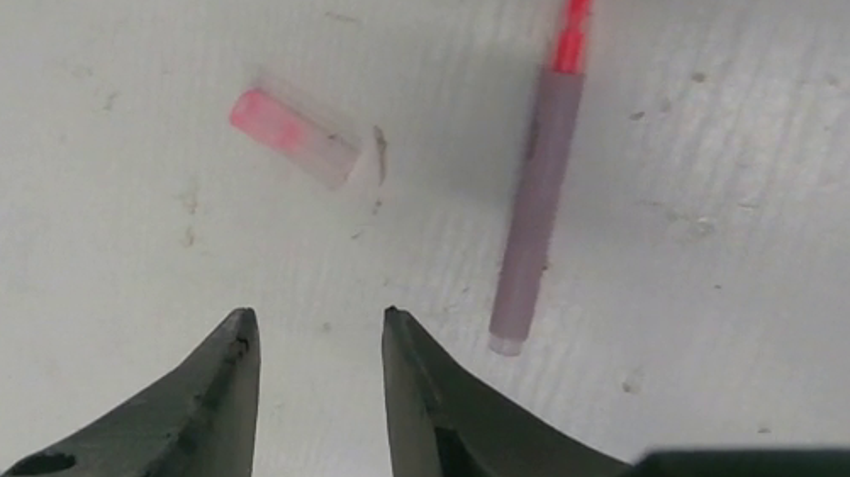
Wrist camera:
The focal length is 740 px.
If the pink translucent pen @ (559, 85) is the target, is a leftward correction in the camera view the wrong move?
Yes.
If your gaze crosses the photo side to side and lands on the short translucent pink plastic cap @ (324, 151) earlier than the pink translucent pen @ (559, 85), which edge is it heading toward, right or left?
Right.
